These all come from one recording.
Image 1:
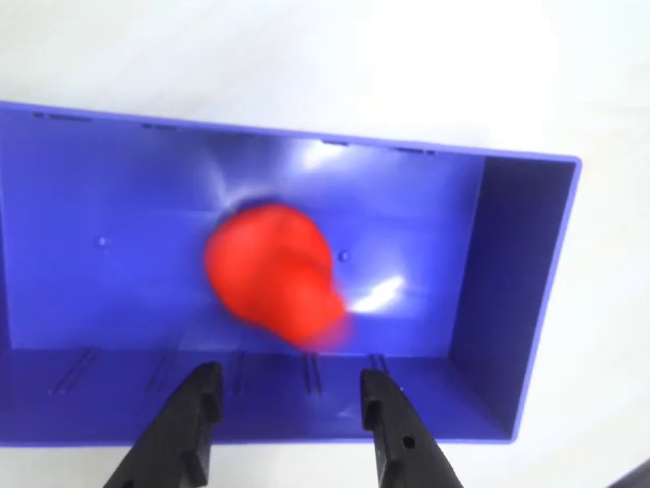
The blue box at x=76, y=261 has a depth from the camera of 17.9 cm.
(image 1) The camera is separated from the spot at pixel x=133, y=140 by 18.3 cm.
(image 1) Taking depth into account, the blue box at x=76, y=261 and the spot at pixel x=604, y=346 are 30.4 cm apart.
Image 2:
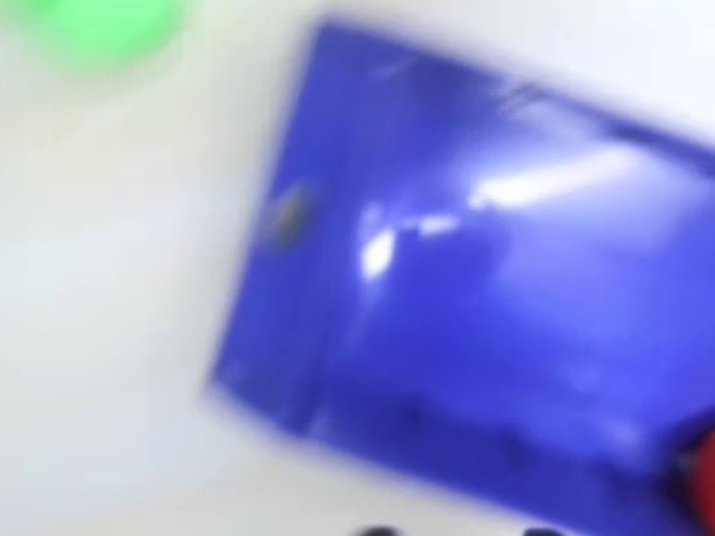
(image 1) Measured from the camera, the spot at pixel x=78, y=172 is 17.9 cm away.
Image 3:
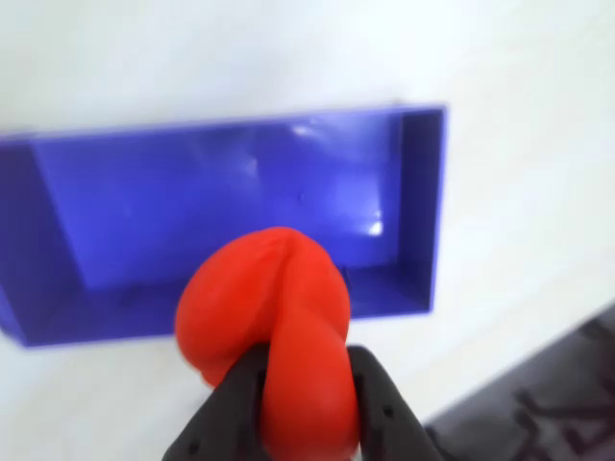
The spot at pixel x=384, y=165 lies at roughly 22.6 cm from the camera.
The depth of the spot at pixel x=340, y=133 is 22.1 cm.
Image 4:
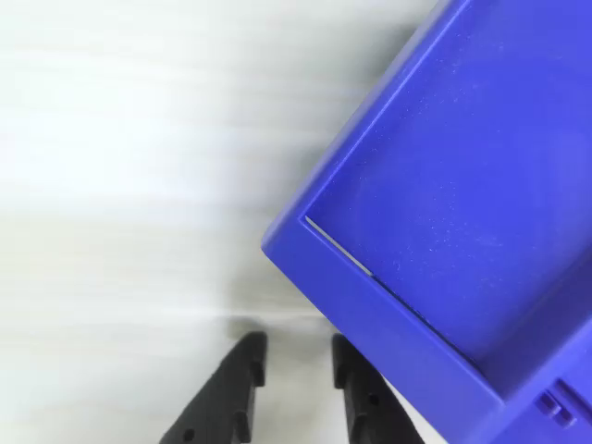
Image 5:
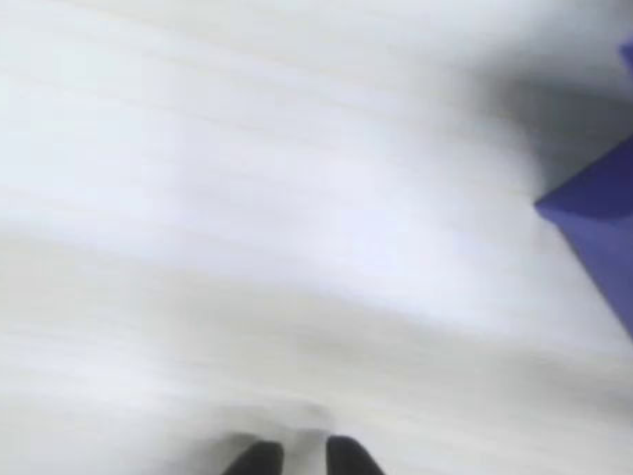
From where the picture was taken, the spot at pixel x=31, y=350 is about 10.8 cm away.
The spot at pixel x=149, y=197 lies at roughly 11.9 cm from the camera.
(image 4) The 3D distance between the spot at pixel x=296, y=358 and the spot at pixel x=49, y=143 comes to 12.2 cm.
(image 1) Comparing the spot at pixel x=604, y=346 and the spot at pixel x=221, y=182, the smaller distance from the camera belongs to the spot at pixel x=221, y=182.
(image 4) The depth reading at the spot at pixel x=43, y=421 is 12.0 cm.
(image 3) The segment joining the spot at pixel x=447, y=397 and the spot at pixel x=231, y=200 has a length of 22.2 cm.
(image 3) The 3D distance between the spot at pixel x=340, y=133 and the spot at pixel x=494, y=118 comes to 10.3 cm.
